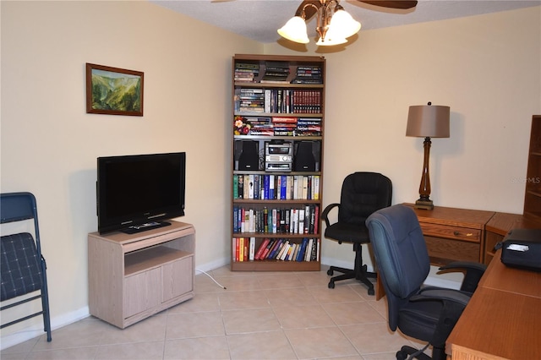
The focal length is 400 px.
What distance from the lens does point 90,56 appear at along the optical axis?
2936 mm

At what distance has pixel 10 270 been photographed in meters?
2.44

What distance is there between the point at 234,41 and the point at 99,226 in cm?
247

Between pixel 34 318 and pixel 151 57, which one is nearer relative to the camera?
pixel 34 318

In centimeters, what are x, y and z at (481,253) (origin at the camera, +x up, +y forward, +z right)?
(-57, 313, 164)

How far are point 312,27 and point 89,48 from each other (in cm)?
213

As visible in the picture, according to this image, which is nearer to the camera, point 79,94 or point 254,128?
point 79,94

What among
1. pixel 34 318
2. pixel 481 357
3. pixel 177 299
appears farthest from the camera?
pixel 177 299

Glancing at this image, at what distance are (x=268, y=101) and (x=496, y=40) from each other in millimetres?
2128

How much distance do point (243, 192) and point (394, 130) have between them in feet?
5.40

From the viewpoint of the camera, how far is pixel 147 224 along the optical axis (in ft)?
10.9

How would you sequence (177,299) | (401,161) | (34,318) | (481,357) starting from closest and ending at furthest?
(481,357) → (34,318) → (177,299) → (401,161)

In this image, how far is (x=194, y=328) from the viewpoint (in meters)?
2.92

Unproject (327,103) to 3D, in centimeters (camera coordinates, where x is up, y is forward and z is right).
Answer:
(83, 437, 62)

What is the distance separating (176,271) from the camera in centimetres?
324

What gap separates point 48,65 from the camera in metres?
2.68

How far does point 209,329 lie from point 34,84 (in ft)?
6.71

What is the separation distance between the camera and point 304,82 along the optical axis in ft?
13.6

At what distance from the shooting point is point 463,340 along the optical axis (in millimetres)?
1253

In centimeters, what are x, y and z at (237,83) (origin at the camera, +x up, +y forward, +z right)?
(98, 405, -34)

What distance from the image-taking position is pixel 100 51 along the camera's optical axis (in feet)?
9.84

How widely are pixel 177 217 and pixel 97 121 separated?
1.11 meters
